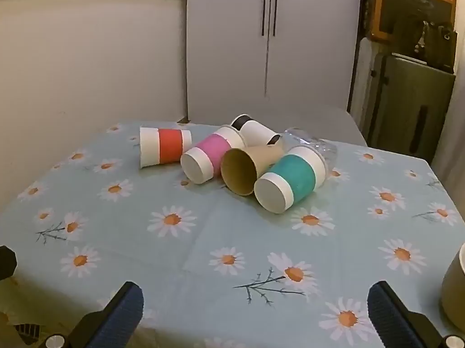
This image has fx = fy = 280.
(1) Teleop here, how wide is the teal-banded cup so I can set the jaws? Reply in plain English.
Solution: Somewhere near 6.0 cm.
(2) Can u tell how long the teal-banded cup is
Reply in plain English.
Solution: It comes to about 10.9 cm.
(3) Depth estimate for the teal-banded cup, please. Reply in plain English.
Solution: Approximately 35.9 cm.
